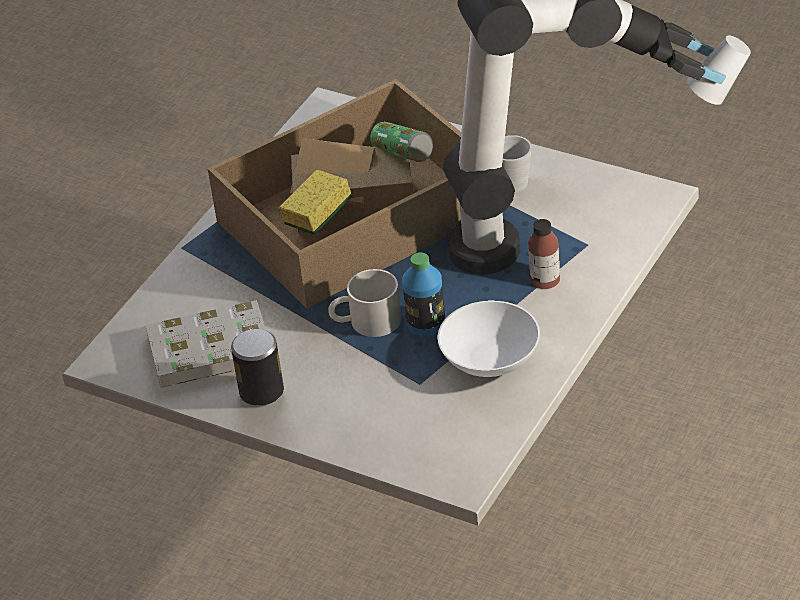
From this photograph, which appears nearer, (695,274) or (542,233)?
(542,233)

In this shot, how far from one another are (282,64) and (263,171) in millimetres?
1899

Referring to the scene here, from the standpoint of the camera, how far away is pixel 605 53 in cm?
601.8

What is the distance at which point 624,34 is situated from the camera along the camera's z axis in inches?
154.30

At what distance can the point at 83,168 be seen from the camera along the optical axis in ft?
19.181

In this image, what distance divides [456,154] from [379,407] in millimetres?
462

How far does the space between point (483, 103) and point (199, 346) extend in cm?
62.2

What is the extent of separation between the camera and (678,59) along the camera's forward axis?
3932mm

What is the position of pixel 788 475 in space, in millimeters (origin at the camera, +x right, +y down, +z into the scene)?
(797, 360, 4887)

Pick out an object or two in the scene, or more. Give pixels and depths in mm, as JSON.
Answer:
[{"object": "bottle", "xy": [423, 296], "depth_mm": 3919}, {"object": "can", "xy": [402, 141], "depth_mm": 4136}]

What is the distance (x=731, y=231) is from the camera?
5.468m

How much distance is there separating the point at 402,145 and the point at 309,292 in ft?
1.035

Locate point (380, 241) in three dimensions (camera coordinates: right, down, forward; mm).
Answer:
(-33, -100, 4072)

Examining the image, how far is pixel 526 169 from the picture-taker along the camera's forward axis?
13.825 ft

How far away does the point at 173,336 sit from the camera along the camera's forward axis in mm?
3991

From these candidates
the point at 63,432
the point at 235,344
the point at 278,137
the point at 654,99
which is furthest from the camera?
the point at 654,99

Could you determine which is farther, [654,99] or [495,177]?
[654,99]

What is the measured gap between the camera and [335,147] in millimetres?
4194
